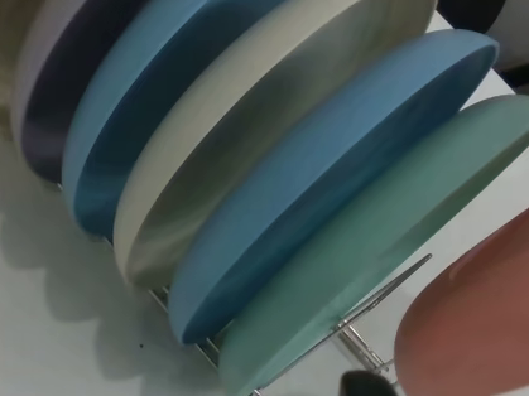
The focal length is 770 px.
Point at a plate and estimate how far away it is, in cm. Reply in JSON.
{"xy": [402, 97], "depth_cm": 27.4}
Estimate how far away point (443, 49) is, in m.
0.29
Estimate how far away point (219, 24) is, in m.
0.32
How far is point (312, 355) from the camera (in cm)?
44.9
